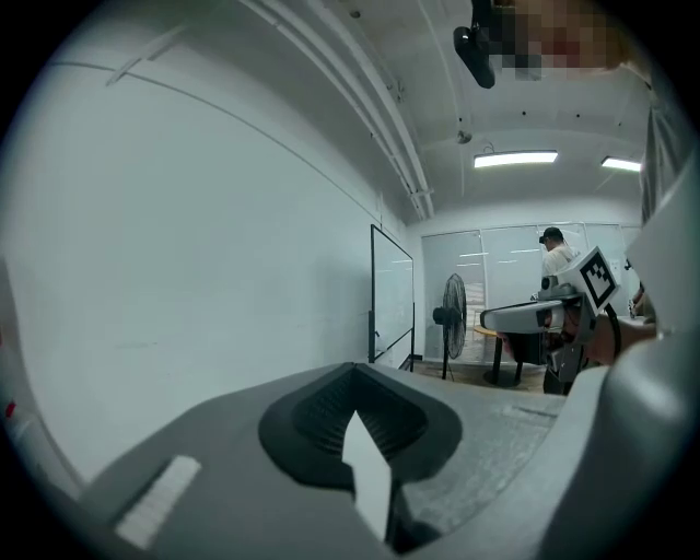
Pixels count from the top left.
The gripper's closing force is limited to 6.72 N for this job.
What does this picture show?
It shows a fisheye view from a gripper camera of a white-walled room with a fan, a whiteboard, people and a device carrying a square marker.
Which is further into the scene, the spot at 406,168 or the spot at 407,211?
I'd go with the spot at 407,211.
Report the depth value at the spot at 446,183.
Approximately 2.62 m.
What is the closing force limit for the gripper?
6.72 N
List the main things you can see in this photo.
Gripper parts, standing fan, whiteboard, people, table, ceiling lights, black-and-white marker
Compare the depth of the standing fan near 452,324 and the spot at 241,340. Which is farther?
The standing fan near 452,324 sits farther back.
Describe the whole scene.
A wide fisheye view looks out over grey and black gripper parts into a bright room with white walls. A whiteboard on a stand, a black standing fan and a table are further back, near a person in a dark cap and a light top. Another person is partly in view at the upper right with a blurred face, and a device with a square black-and-white marker is on the right.
